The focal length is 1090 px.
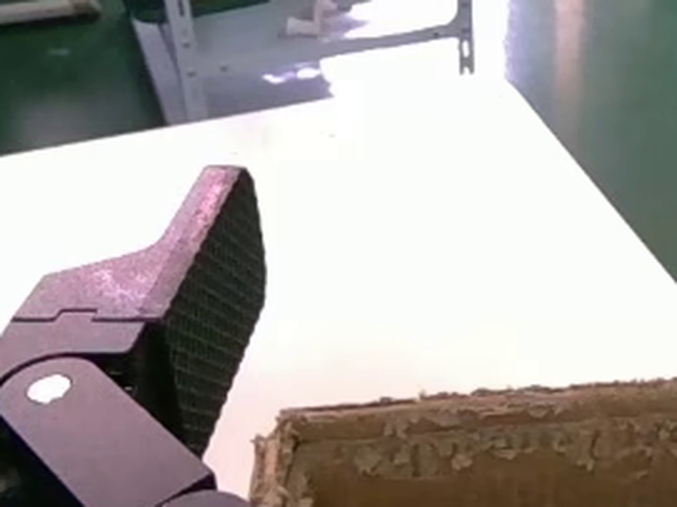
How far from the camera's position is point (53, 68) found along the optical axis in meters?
2.597

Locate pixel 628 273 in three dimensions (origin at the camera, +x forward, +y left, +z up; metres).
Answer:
(0.932, -0.252, -0.018)

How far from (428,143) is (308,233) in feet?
0.588

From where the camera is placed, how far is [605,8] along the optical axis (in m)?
2.977

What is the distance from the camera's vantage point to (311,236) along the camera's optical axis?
39.72 inches

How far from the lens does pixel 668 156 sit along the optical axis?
239.9 centimetres

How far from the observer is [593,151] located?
8.051ft

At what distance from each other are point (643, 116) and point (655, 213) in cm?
38.9

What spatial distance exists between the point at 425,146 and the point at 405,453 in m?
0.686

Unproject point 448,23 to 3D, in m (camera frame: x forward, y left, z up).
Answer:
(1.874, -0.191, 0.400)

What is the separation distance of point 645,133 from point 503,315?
5.608 ft

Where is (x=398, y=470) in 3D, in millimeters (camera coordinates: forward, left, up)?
(452, -26, -86)

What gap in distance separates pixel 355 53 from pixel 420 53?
6.55 inches

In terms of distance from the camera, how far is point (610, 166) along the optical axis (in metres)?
2.401

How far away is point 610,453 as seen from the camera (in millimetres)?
452

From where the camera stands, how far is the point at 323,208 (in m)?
1.038

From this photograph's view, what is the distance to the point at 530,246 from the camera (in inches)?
38.18
